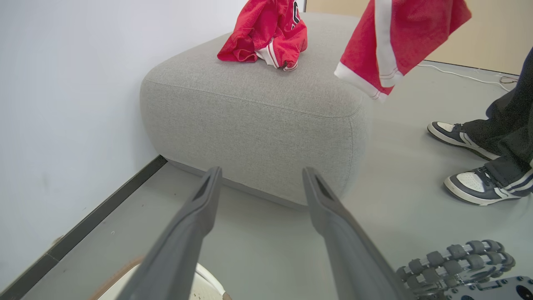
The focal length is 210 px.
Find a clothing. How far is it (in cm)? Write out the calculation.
Position in the image: (269, 36)
Opposite edges: (235, 26), (306, 38)
Size in the image = sqrt((306 - 235)**2 + (38 - 26)**2) = 72 px
Physical size ~ 14.9 cm
Depth = focal length * physical size / size in the image = 210 * 14.9 / 72 = 43.5 cm
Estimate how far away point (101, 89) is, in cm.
45.8
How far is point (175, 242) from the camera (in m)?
0.06
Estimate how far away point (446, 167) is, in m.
0.70
